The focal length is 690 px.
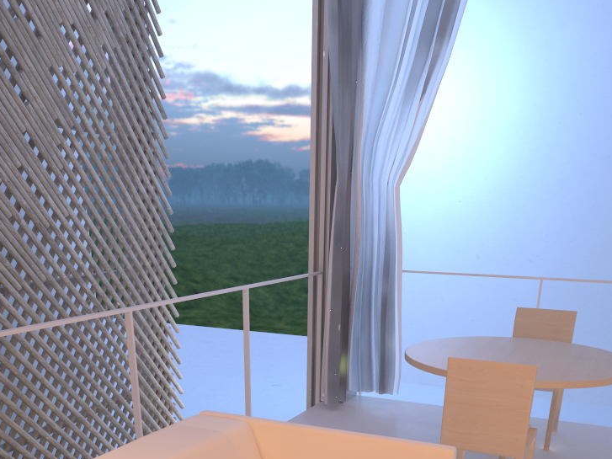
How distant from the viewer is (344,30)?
2.52m

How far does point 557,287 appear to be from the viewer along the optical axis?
27.3 feet

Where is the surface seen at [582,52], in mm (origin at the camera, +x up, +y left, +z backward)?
(1633, -2802, -8286)

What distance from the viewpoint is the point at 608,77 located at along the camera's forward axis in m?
8.18

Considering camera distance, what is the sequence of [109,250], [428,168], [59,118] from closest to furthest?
1. [59,118]
2. [109,250]
3. [428,168]

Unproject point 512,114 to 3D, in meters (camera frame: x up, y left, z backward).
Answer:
(1.12, -2.22, -8.56)

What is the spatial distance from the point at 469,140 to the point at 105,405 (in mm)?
5747

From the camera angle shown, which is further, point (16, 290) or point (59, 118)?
point (59, 118)

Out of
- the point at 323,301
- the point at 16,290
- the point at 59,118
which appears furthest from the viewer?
the point at 59,118

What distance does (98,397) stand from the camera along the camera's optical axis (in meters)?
4.24

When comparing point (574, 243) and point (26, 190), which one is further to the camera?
point (574, 243)

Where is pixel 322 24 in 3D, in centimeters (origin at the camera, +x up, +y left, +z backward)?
(62, -6, -273)

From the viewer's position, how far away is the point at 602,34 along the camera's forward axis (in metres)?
8.21

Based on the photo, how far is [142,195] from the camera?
4810mm

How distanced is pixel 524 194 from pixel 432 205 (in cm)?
104

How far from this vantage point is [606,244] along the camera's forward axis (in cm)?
811

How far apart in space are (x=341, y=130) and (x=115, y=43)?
241 cm

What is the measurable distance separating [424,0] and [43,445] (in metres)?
2.77

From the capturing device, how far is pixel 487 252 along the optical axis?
8.64 meters

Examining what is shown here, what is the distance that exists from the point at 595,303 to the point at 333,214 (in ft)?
21.1

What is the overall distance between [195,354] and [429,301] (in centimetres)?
377

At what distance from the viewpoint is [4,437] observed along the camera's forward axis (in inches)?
132

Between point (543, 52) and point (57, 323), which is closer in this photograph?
point (57, 323)
